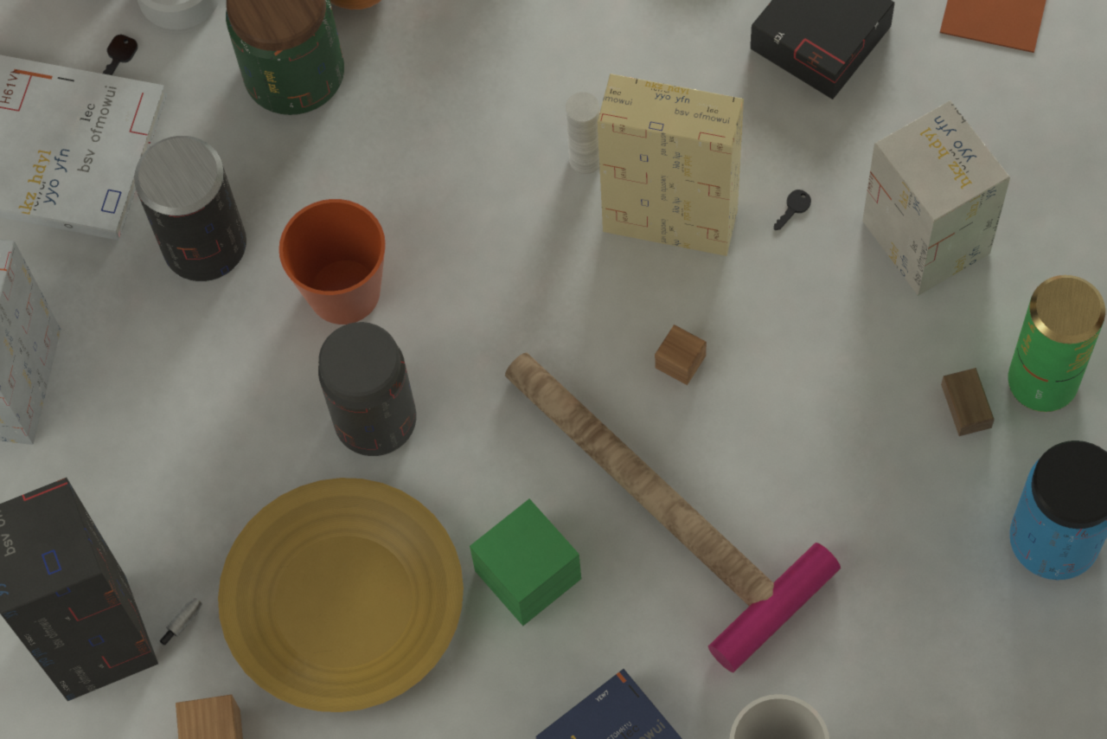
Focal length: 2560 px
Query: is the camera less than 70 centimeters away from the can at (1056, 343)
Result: no
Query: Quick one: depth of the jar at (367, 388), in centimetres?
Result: ~181 centimeters
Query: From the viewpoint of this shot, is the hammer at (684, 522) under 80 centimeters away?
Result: no
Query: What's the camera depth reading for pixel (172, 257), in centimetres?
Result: ~195 centimeters
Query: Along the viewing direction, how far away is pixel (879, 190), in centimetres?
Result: ~191 centimeters
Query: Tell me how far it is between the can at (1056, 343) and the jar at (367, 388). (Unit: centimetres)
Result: ~49 centimeters
